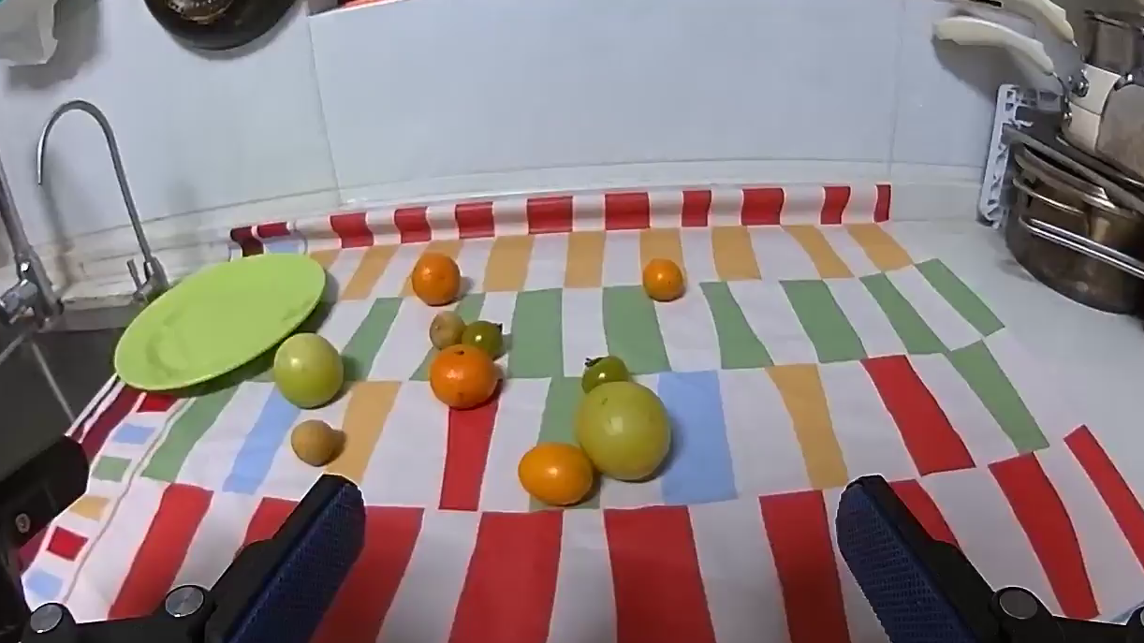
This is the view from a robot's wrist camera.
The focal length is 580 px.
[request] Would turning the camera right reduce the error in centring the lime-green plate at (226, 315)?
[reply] No
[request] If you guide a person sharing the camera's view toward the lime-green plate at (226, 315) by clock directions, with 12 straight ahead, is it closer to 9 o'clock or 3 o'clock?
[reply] 9 o'clock
